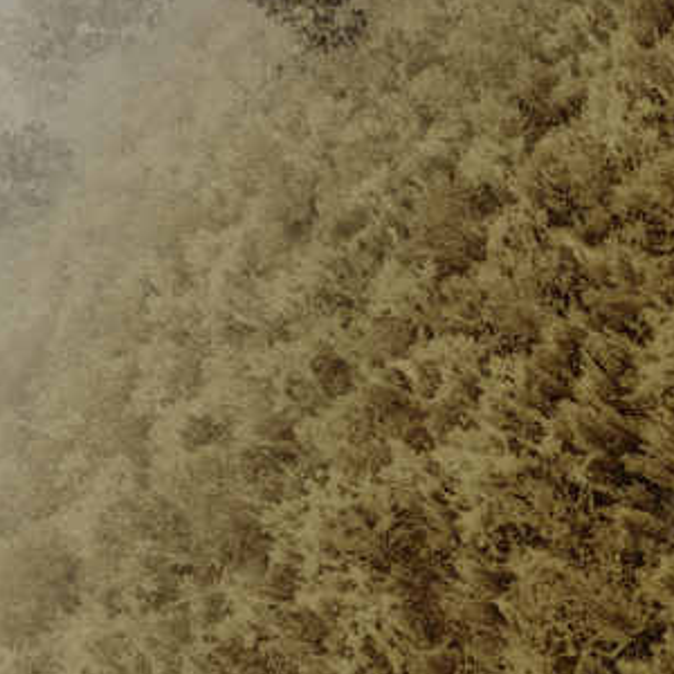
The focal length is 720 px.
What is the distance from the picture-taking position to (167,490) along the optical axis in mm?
4896

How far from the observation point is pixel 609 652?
2837mm

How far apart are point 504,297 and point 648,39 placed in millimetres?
2265

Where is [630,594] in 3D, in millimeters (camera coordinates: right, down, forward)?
(1136, 990, 2852)

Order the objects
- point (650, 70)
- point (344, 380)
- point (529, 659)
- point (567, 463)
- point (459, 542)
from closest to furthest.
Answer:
point (529, 659), point (567, 463), point (459, 542), point (650, 70), point (344, 380)

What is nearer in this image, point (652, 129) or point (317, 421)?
point (652, 129)

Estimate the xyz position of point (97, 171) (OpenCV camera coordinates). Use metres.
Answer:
(-3.98, -2.77, 11.80)

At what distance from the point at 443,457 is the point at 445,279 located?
6.31 ft

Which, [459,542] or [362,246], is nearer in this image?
[459,542]

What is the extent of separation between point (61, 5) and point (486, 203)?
37.8ft

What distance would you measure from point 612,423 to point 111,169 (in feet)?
31.6

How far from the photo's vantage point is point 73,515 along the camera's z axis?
19.1ft

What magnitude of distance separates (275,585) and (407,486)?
1.28m

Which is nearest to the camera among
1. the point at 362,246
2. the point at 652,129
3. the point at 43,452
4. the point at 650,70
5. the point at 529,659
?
the point at 529,659

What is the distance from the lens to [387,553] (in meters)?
4.32

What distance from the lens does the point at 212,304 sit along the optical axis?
22.8 ft

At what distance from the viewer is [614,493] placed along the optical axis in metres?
3.37

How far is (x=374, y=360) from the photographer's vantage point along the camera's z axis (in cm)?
503

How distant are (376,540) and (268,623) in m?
0.86

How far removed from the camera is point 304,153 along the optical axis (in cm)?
722

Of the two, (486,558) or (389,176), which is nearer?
(486,558)

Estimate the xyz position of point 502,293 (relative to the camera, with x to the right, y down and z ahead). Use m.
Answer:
(0.95, -0.26, 4.14)

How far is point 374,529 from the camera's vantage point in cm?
420
